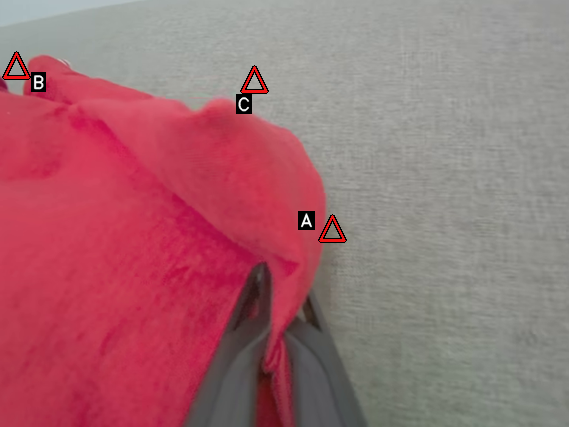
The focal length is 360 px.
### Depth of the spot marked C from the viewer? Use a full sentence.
The distance between the lens and the spot marked C is 20.9 centimeters.

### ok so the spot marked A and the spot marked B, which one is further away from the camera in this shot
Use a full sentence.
Comparing the spot marked B and the spot marked A, the more distant object is the spot marked B.

